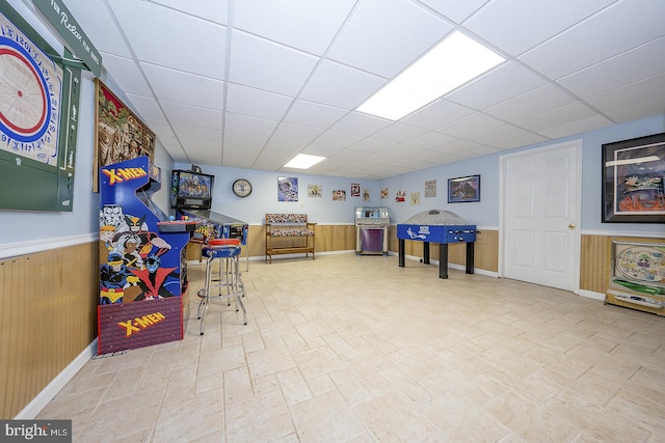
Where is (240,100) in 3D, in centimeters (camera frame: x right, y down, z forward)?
(-108, -142, 269)

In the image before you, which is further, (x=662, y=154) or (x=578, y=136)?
(x=578, y=136)

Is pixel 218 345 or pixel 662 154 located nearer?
pixel 218 345

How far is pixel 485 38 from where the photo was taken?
1.75 meters

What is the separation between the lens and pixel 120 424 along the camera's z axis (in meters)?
1.29

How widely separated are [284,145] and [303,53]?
8.35 ft

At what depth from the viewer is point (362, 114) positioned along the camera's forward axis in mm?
3061

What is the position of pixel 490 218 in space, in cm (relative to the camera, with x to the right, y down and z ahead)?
(336, -7, 488)

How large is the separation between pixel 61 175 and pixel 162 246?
2.77ft

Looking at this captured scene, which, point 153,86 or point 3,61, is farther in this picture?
point 153,86

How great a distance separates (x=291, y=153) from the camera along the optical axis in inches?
191

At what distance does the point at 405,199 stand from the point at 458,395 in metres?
5.97

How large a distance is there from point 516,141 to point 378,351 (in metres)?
4.29

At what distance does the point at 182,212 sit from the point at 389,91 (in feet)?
16.7

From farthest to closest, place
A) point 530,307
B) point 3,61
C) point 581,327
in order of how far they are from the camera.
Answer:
point 530,307 > point 581,327 > point 3,61

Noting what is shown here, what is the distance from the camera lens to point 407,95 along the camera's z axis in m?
2.60

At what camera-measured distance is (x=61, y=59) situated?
1.56 metres

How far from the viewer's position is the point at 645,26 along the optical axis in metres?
1.62

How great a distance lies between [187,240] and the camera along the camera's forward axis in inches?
89.4

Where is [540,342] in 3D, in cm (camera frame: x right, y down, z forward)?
(198, 116, 219)

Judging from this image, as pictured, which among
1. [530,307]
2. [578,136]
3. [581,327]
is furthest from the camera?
[578,136]

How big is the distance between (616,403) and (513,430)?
33.0 inches

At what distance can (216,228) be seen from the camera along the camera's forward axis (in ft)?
16.4
